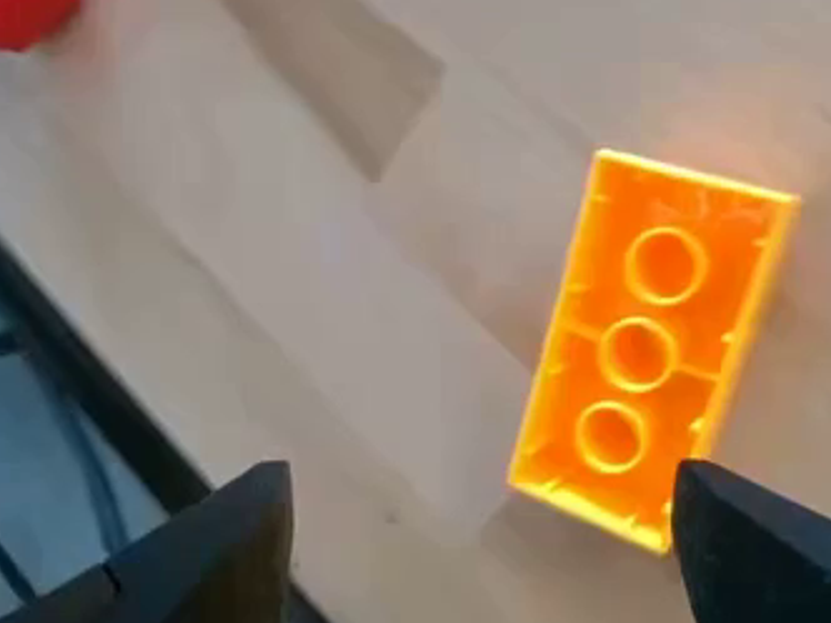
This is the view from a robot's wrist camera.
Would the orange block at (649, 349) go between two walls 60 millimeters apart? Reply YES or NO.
YES.
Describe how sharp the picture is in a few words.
Soft and somewhat blurry
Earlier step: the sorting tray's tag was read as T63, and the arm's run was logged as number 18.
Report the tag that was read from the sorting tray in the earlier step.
T63
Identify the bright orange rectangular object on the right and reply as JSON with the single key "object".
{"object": "toy building brick"}
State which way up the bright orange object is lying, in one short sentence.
It is upside down, with its hollow underside facing up.
